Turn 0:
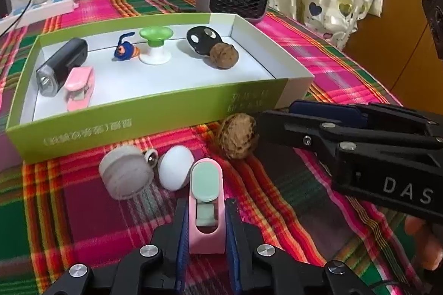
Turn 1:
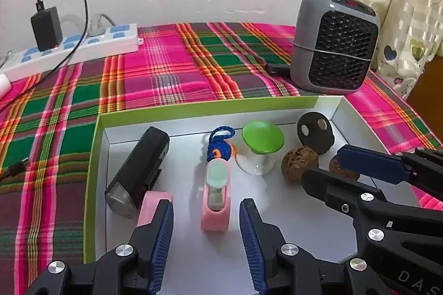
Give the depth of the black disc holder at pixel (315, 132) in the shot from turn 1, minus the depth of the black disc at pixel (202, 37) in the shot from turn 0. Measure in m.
-0.035
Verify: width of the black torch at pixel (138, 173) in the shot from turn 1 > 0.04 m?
No.
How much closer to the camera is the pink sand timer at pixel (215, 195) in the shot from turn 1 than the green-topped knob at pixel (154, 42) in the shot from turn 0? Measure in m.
0.057
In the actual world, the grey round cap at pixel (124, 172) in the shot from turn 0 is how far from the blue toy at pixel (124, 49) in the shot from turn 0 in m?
0.145
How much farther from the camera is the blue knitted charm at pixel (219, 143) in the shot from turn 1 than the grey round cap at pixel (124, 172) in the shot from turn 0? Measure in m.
0.066
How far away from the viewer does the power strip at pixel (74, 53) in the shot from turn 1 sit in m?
0.288
